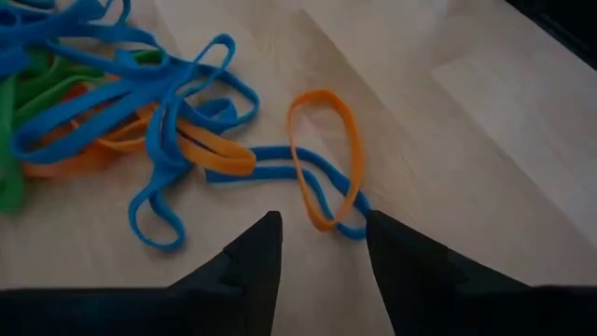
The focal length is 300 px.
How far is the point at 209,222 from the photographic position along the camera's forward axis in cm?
11.9

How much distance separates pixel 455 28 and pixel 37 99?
0.781ft

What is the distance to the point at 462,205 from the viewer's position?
13.7cm

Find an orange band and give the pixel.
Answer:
(326, 154)

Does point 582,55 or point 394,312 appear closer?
point 394,312

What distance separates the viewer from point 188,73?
14.2cm

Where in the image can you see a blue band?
[281,161]

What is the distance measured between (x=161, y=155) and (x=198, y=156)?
0.01m

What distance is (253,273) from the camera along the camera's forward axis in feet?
0.21

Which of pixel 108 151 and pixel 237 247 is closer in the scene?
pixel 237 247

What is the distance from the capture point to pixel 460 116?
16.5 cm

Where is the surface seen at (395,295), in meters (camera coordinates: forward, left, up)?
(0.082, -0.026, -0.034)

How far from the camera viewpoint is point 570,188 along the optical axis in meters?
0.15

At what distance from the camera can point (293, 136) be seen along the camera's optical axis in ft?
0.47

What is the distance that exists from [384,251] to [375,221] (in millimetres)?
11

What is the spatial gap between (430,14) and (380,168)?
0.14 metres

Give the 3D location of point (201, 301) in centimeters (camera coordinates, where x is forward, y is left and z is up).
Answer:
(3.9, 1.3, -1.7)

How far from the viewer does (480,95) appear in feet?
0.58

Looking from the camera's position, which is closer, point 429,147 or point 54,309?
point 54,309
